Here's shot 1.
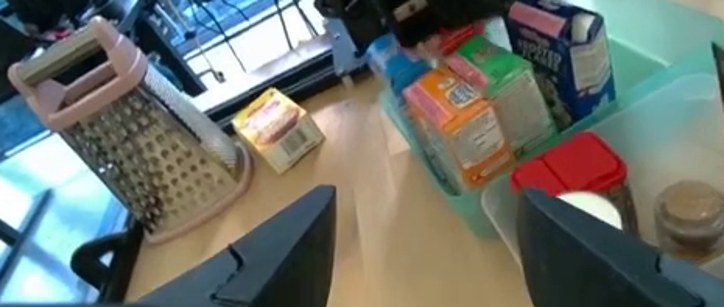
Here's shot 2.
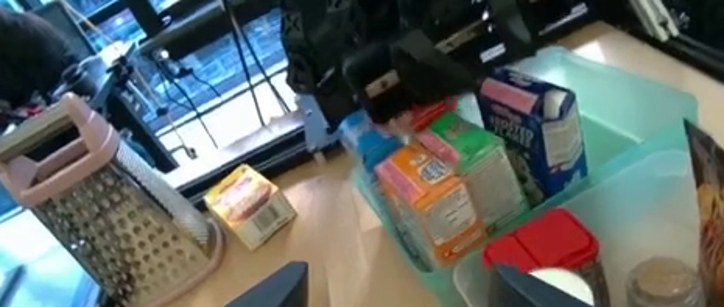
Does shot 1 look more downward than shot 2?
yes
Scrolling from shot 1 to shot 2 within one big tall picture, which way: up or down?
up
